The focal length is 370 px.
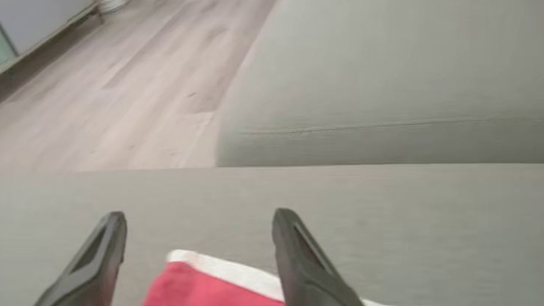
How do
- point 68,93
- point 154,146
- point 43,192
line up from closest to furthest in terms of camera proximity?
point 43,192, point 154,146, point 68,93

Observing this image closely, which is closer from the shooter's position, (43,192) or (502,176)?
(502,176)

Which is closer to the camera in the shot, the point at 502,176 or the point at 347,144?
the point at 502,176

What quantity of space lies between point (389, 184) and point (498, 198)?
76mm

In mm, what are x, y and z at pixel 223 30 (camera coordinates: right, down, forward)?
(-255, -628, 1950)

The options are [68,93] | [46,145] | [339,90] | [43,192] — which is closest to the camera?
[43,192]

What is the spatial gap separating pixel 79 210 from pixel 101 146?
3.218 ft

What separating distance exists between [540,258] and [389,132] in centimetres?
24.5

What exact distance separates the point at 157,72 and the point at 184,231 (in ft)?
5.027

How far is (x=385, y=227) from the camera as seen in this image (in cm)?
29.7

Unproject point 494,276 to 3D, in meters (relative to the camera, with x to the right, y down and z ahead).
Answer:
(0.138, 0.079, 0.252)

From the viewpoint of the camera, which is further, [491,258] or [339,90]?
[339,90]

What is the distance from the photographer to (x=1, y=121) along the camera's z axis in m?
1.706

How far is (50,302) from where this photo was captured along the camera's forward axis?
0.067 metres

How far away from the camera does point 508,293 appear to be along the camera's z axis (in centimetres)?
24.1

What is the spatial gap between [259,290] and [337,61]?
0.430m

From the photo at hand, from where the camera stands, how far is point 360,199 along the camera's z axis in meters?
0.328

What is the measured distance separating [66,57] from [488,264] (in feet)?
8.758

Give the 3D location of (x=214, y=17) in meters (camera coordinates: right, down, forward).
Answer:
(-0.335, -0.778, 2.172)

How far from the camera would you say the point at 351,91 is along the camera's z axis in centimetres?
52.4

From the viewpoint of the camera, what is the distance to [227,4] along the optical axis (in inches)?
91.85

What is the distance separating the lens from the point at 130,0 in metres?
3.225

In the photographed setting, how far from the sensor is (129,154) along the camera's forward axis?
1189 millimetres
